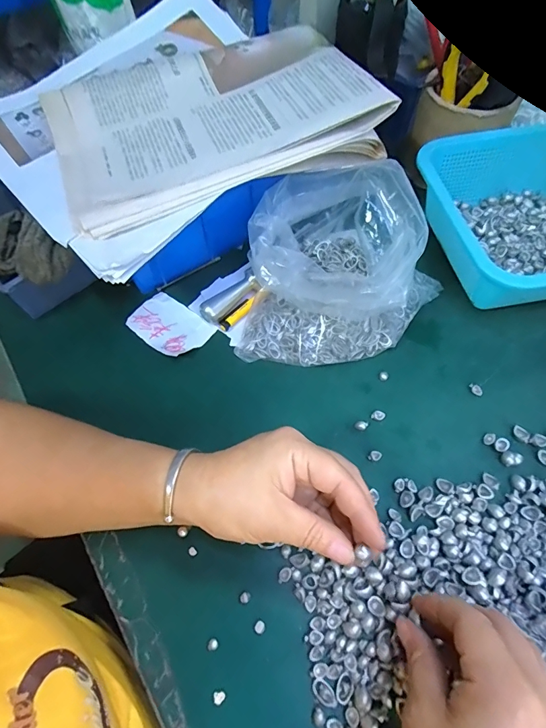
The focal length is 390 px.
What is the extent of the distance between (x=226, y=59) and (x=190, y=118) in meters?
0.09

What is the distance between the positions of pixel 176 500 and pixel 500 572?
0.22m

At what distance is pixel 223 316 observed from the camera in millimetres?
369

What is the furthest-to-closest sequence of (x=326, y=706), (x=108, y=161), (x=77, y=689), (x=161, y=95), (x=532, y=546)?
(x=161, y=95)
(x=108, y=161)
(x=532, y=546)
(x=326, y=706)
(x=77, y=689)

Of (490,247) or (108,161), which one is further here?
(490,247)

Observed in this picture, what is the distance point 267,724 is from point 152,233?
33.7 cm

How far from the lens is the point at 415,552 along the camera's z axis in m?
0.27

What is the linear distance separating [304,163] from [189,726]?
407 mm

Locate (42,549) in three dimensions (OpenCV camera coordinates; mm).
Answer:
(-262, 212, 444)

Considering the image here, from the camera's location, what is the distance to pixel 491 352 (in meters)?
0.35

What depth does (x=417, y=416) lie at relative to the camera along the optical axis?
325 mm

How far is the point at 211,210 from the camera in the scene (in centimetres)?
36.7

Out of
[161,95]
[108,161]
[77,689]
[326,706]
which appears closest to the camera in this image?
[77,689]

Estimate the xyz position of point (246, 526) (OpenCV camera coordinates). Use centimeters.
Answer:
(-1.5, 9.1, 21.8)

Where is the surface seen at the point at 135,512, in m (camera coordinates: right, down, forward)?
(-0.085, 0.091, 0.240)

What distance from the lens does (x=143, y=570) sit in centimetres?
27.4

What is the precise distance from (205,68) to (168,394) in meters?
0.32

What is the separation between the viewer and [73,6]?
3.738ft

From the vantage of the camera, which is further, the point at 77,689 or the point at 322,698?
the point at 322,698

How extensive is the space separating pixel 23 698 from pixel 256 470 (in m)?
0.14

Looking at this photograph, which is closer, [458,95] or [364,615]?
[364,615]

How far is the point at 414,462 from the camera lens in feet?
1.01

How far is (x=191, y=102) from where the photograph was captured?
363 millimetres
